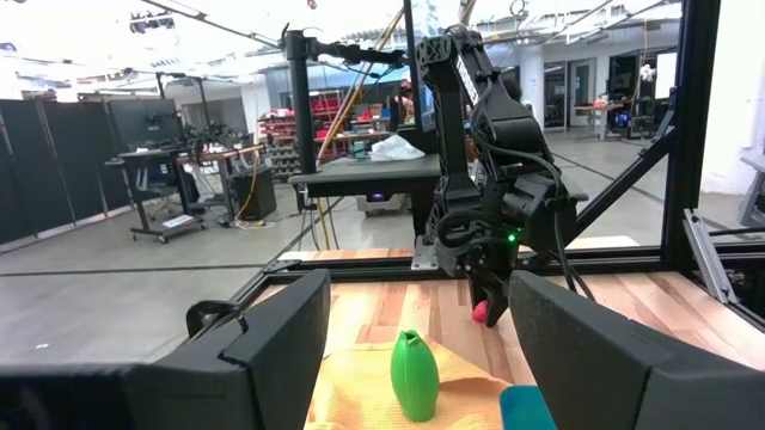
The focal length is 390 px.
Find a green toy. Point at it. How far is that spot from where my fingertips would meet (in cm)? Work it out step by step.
Where the fingertips would meet: pixel (421, 286), depth ≈ 11.0 cm
Green toy: pixel (412, 362), depth ≈ 38.2 cm
Forward = object depth − fingertip depth = 38.2 − 11.0 = 27.2 cm
Right of the fingertips ≈ 1.7 cm
Down from the fingertips ≈ 12.3 cm
Total distance = √(forward² + right² + down²) = √(27.2² + 1.7² + 12.3²) = 29.9 cm
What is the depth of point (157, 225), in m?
4.534
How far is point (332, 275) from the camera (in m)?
0.750
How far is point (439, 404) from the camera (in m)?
0.413
